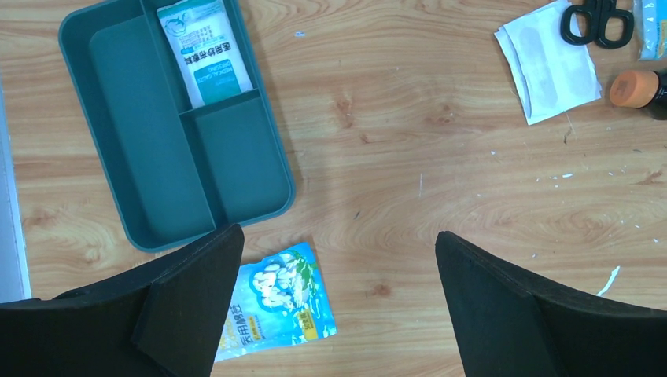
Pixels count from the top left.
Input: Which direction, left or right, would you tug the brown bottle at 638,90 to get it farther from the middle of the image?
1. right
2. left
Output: 1.
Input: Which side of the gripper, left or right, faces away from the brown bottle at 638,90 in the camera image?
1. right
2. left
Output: 2.
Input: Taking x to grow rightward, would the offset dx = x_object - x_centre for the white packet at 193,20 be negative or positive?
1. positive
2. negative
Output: 2.
